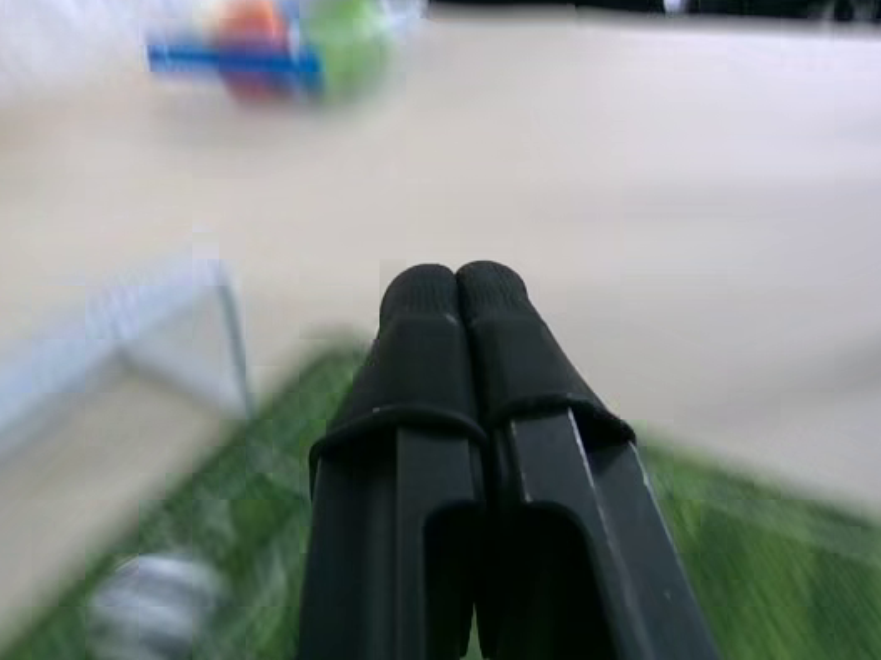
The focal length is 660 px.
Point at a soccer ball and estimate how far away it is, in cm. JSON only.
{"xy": [157, 597], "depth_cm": 15.4}
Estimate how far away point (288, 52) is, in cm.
47.2
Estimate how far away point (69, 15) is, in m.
0.548
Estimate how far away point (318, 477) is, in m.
0.064
